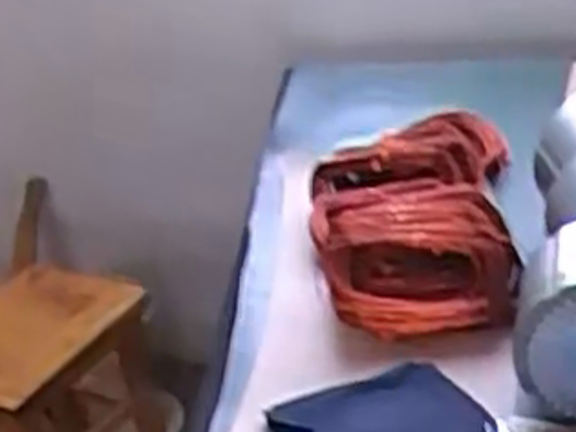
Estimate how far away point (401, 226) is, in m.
1.243
